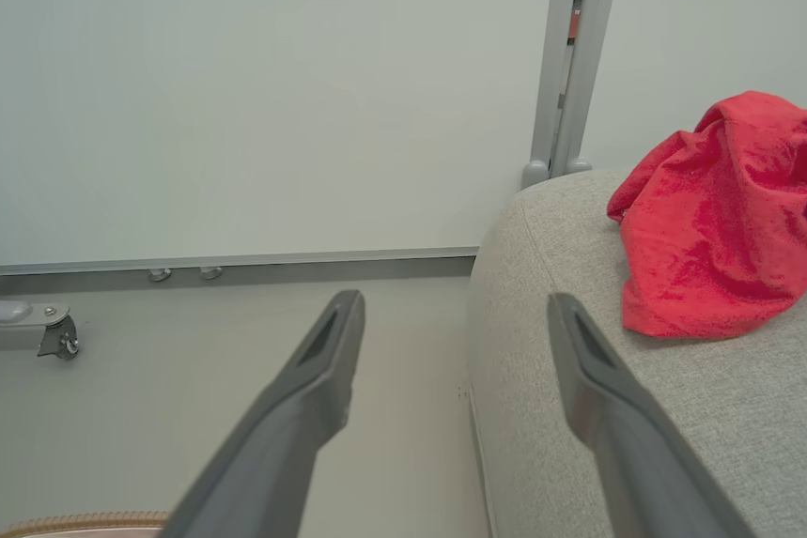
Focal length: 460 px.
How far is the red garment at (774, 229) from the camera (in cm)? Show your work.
Physical span ~ 11.9 cm
Edges: (738, 95), (794, 303)
Span in pixels = sqrt((794 - 738)**2 + (303 - 95)**2) = 215 px
Depth = focal length * physical span / span in pixels = 460 * 11.9 / 215 = 25.5 cm
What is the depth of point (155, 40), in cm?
57.2
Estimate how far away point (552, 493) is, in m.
0.258
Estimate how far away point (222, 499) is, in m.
0.061
